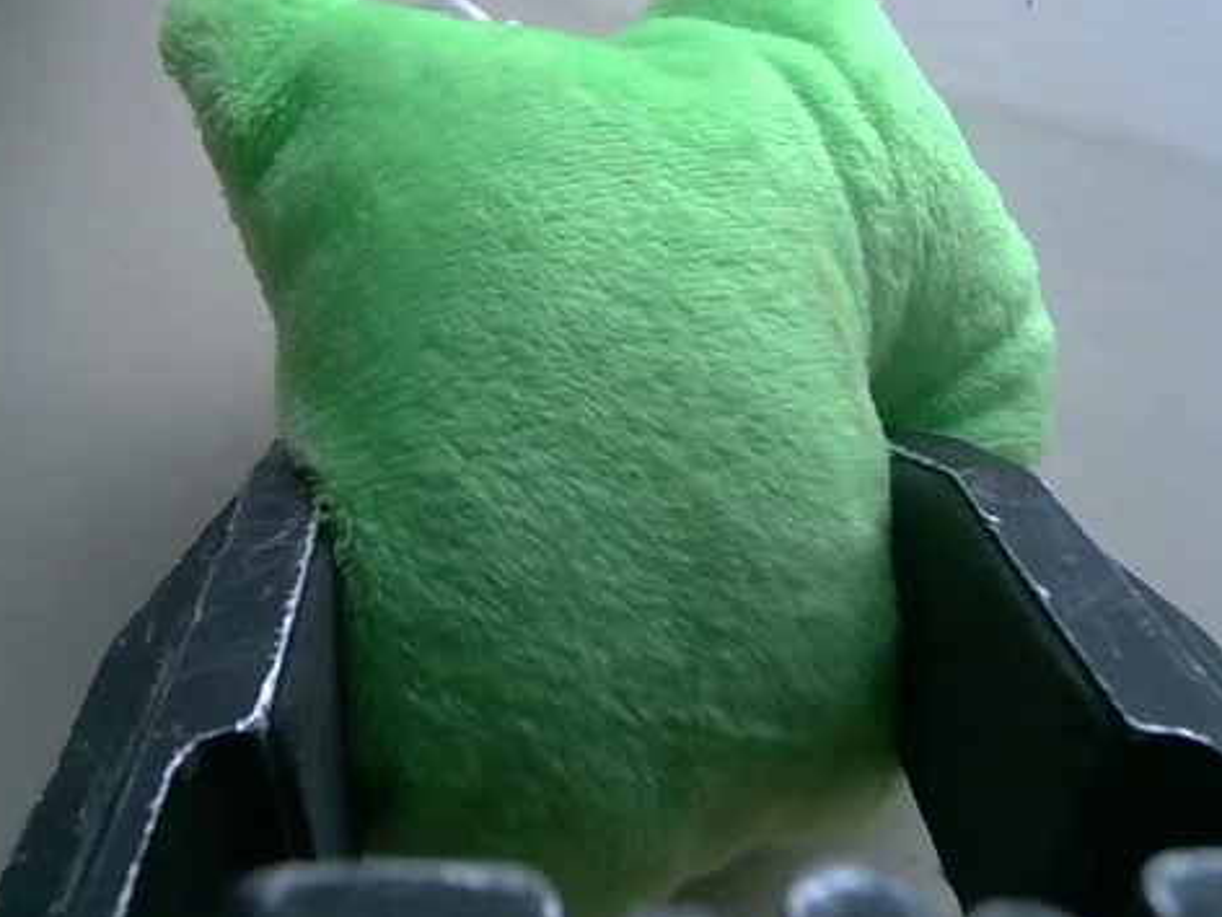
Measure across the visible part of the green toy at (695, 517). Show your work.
Actual size ≈ 6.7 cm
Opposite edges: (565, 34), (782, 839)
Apparent size = √((782 − 565)² + (839 − 34)²) = 834 px
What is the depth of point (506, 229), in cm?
7.2
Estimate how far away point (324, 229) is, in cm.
7.9
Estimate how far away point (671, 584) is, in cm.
6.9
